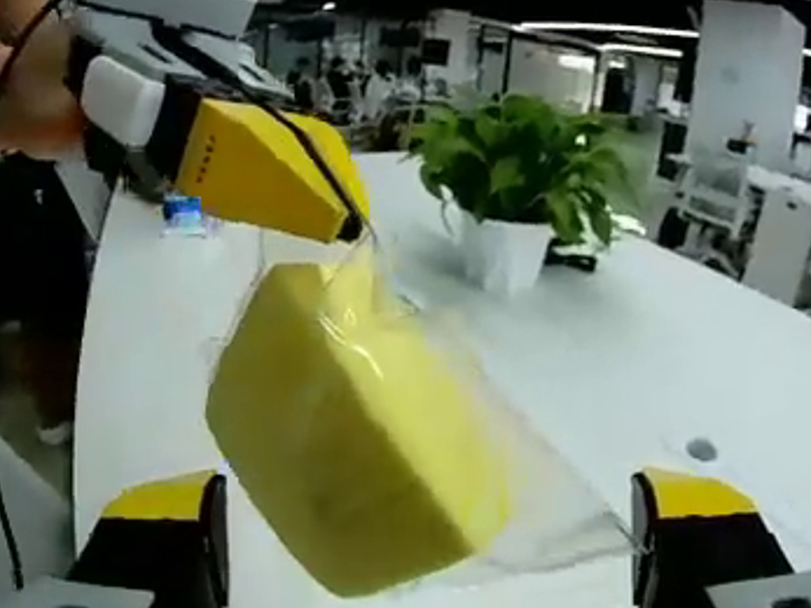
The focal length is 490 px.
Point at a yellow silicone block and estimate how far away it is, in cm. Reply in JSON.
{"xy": [356, 440], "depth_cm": 10.8}
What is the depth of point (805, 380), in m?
0.58
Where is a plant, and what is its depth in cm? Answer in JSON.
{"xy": [515, 160], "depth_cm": 69.3}
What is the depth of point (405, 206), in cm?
127.6
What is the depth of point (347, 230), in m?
0.12
